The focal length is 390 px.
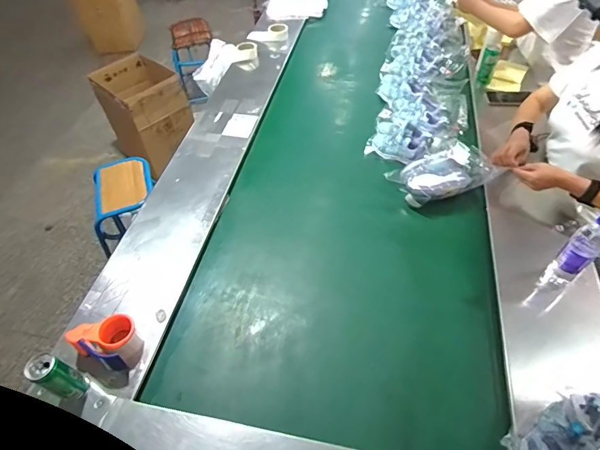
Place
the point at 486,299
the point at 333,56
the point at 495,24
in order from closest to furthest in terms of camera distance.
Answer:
the point at 486,299, the point at 495,24, the point at 333,56

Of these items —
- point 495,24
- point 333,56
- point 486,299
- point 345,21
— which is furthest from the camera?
point 345,21

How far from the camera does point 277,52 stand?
183.8 centimetres

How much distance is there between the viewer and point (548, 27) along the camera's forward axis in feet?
4.623

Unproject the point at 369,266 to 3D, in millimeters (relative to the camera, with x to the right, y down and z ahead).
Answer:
(195, 117, 1094)

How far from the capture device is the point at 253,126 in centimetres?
147.2

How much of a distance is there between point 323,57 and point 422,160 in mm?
875

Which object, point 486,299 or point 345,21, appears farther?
point 345,21

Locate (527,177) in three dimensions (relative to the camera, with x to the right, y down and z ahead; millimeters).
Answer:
(632, -133, 1088)

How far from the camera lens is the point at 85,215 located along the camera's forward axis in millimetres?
2097

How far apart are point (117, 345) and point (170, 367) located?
0.128 meters

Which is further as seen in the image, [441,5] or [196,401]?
[441,5]

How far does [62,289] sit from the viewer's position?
1.850m

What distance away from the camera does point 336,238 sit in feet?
3.787

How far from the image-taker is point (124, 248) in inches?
43.93

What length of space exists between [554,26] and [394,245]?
1.031 m

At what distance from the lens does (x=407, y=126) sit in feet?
4.292

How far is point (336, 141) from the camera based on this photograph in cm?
142.0

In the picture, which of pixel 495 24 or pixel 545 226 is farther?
pixel 495 24

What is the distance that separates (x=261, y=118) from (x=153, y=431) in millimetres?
1104

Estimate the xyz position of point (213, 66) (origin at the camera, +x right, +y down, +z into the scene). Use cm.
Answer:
(-43.3, -79.3, 195.5)

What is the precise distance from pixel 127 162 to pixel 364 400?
4.463ft

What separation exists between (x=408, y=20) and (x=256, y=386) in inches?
70.38
